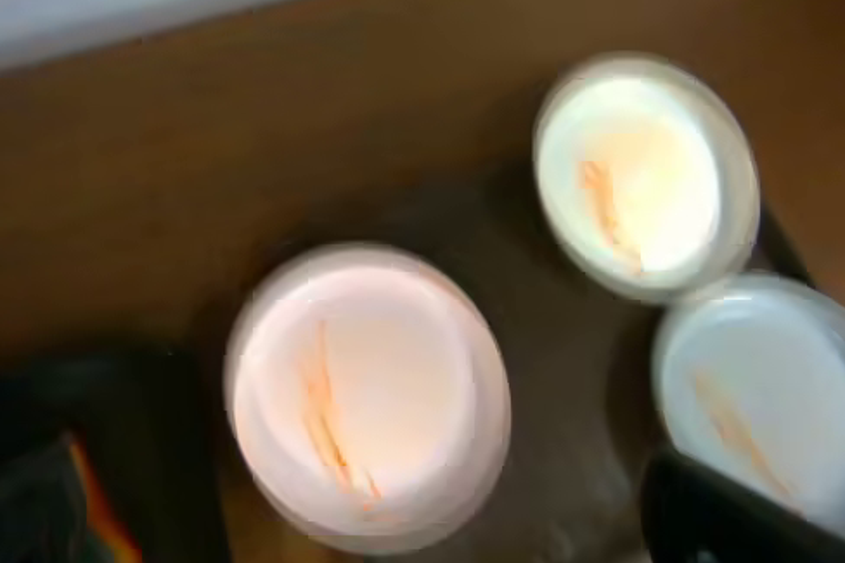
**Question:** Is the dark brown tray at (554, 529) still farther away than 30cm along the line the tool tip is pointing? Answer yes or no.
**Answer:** no

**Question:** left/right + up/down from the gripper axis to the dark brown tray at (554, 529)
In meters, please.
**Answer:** 0.130 to the right, 0.252 down

